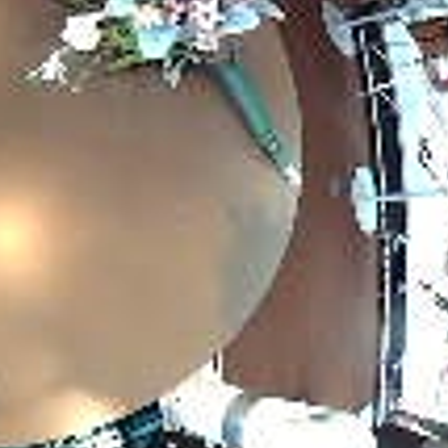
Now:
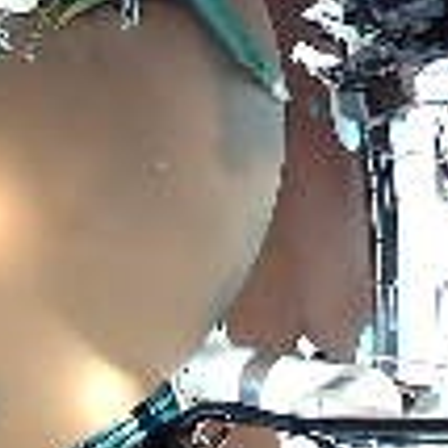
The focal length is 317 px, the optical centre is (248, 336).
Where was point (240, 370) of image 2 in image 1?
[227, 406]
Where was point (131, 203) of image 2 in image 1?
[148, 237]
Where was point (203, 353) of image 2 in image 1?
[195, 383]
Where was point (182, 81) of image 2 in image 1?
[207, 143]
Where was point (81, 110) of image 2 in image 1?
[119, 153]
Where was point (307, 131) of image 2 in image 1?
[323, 206]
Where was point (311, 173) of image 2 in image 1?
[322, 245]
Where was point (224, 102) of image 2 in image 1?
[240, 170]
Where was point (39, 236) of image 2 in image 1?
[66, 248]
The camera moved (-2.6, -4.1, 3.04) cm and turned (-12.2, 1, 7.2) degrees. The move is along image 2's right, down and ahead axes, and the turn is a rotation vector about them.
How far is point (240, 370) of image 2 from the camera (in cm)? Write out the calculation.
Match in image 1: (227, 406)
Lens distortion: small
Without the rotation = (227, 406) rotated by (12.2, -1, -7.2) degrees = (227, 340)
Parallax in y = 340 − 370 = -30 px
Pixels from centre = 340 − 336 = 4 px
Depth = (focal length × move down − pixels from centre × move ahead) ÷ parallax = (317 × (-4.1) − 4 × 3.04) ÷ (-30) = (-1299.7 − 12.16) ÷ (-30) = -1311.86 ÷ (-30) = 43.7 cm
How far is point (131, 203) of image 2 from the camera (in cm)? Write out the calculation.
Match in image 1: (148, 237)
Lens distortion: too large to triangulate
Depth by eye ≈ 31.5 cm
